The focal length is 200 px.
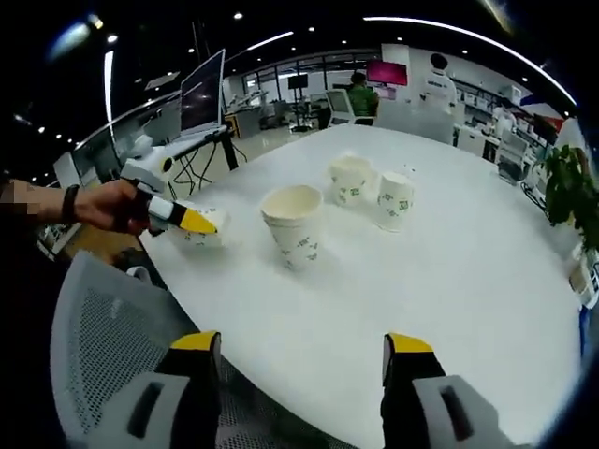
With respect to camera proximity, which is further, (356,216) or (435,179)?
(435,179)

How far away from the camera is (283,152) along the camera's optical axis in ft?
2.184

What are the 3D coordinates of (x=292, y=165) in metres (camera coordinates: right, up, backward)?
(-0.026, 0.227, -0.562)

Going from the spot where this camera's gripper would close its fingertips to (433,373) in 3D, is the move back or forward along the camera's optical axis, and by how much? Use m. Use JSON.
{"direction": "back", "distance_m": 0.074}

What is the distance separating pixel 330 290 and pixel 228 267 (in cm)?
15.5

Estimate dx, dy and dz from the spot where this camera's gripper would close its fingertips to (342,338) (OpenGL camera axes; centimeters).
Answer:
(3.3, -5.0, -6.2)

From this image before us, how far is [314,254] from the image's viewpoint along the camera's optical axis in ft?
0.813

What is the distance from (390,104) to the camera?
839 mm

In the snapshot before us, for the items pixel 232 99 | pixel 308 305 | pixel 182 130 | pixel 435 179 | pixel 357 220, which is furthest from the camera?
pixel 232 99

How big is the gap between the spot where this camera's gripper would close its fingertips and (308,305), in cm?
10.0

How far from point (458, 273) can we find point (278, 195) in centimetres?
28.3

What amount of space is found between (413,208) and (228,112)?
5.293m

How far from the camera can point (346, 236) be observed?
0.306 meters

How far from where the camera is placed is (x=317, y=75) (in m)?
3.825

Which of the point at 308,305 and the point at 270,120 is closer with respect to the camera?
the point at 308,305

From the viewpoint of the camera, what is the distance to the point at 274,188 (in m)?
0.454

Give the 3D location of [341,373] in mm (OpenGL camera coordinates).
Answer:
(40, -134, -160)

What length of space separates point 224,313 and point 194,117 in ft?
2.027

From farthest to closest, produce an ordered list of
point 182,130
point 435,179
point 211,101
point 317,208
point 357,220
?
point 182,130
point 435,179
point 211,101
point 357,220
point 317,208

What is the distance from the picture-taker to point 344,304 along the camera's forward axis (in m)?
0.220

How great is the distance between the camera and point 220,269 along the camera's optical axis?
0.923 ft

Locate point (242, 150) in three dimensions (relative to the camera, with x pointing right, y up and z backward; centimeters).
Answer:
(-108.2, 167.7, -325.8)

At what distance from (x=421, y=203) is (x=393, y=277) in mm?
218

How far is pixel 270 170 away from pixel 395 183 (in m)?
0.388

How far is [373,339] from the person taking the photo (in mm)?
183

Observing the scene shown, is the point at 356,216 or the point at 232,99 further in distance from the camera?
the point at 232,99

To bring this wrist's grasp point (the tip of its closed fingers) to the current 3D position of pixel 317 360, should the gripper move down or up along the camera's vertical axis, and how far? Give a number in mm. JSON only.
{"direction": "down", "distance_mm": 68}
